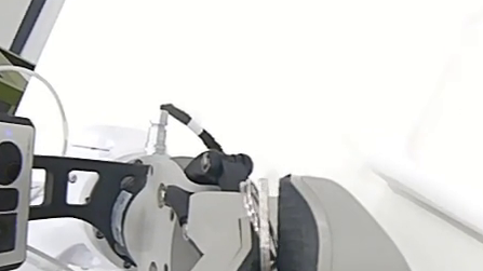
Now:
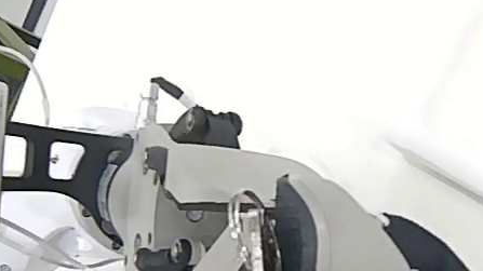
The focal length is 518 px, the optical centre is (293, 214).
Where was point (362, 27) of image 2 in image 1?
[349, 63]
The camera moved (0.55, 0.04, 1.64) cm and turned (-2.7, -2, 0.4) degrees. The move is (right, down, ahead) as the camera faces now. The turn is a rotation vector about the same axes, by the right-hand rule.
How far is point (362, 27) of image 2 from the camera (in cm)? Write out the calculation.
Same point in image 1: (349, 63)
Lens distortion: small
Corrected for the turn = (349, 63) rotated by (2.7, 2, -0.4) degrees = (367, 35)
Parallax in y = 35 - 27 = 8 px, too small to triangulate
Depth by eye ≈ 37.1 cm
